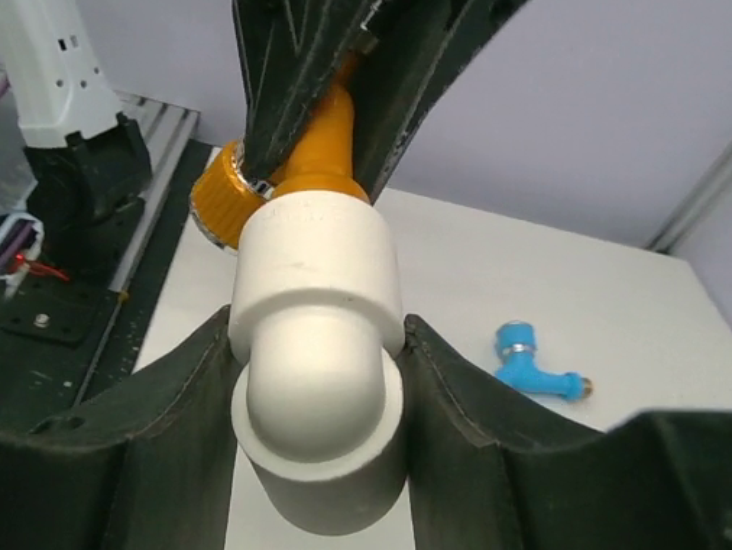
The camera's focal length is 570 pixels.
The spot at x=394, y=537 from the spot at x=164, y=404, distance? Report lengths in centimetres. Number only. 38.7
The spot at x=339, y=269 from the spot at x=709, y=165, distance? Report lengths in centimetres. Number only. 85.9
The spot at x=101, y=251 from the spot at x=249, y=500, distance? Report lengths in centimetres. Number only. 25.3
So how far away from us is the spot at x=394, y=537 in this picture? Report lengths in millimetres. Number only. 425
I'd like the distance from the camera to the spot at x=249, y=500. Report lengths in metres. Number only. 0.412
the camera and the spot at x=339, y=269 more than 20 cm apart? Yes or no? No.
